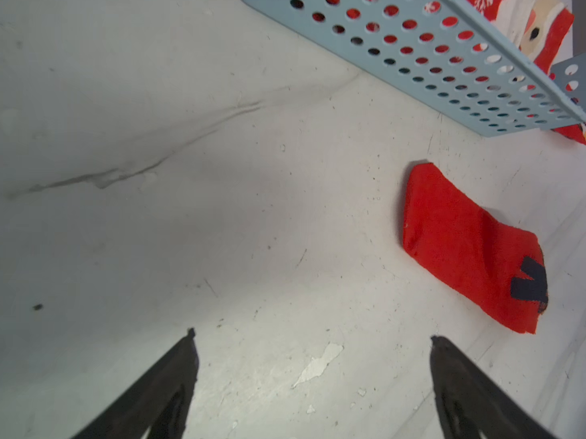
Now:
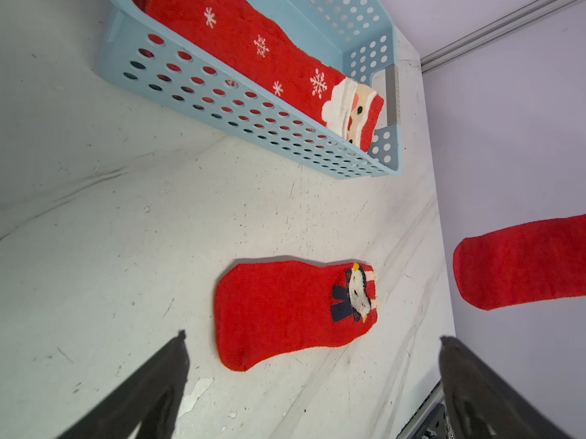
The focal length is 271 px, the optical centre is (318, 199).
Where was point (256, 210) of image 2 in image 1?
[390, 163]
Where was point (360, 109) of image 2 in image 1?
[535, 33]
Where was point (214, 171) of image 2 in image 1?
[348, 113]
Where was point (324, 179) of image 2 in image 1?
[466, 135]
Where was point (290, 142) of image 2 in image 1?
[441, 75]
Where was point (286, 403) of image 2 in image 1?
[418, 396]
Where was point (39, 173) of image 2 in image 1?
[191, 99]
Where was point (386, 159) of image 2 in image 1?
[571, 102]
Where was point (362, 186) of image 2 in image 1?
[513, 149]
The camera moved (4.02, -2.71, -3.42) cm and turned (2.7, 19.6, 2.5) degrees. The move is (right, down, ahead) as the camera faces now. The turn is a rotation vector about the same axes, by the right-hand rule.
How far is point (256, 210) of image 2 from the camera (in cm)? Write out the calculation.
In image 1: (390, 163)
Lens distortion: small
Corrected for the turn = (390, 163) rotated by (-2.7, -19.6, -2.5) degrees = (294, 176)
Shift in x = 294 - 256 = 38 px
Pixels from centre = 294 - 318 = -24 px
Depth = (focal length * move right - pixels from centre * move ahead) / shift = (271 * 4.02 - (-24) * (-3.42)) / 38 = (1089.42 - 82.08) / 38 = 1007.34 / 38 = 26.5 cm
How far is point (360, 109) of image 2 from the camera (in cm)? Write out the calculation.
In image 1: (535, 33)
Lens distortion: small, but non-square pixels can throw off triangulation
Estimated depth ≈ 31.1 cm
